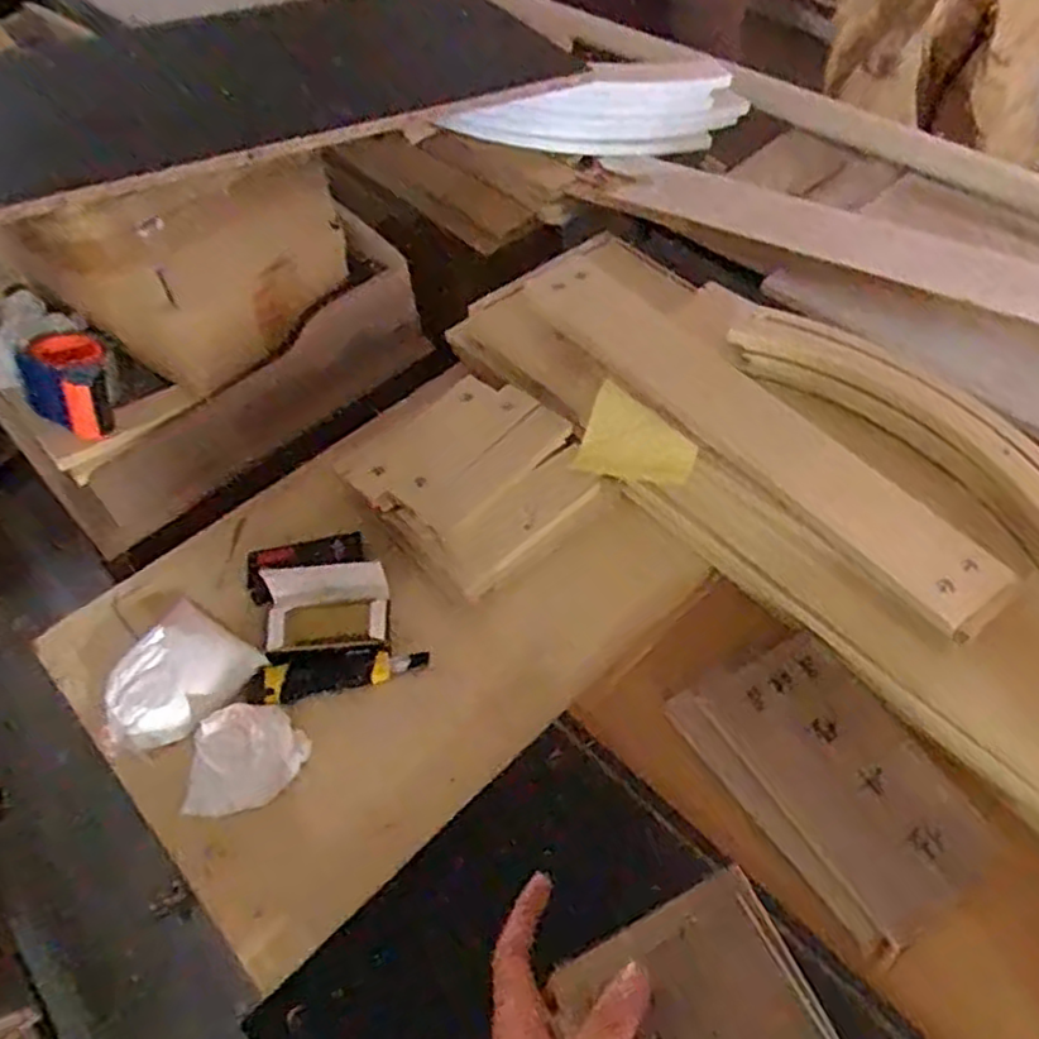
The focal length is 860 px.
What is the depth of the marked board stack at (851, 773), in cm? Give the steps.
Edge pixels: (719, 667), (931, 917)
Physical size ≈ 29.0 cm
Apparent size = √((931 − 719)² + (917 − 667)²) = 328 px
Distance from the camera = focal length × physical size ÷ apparent size = 860 × 29.0 ÷ 328 = 76.0 cm
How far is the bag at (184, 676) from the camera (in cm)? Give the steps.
Edge pixels: (104, 745), (224, 626)
Physical size ≈ 16.2 cm
Apparent size = √((224 − 104)² + (745 − 626)²) = 169 px
Distance from the camera = focal length × physical size ÷ apparent size = 860 × 16.2 ÷ 169 = 82.4 cm
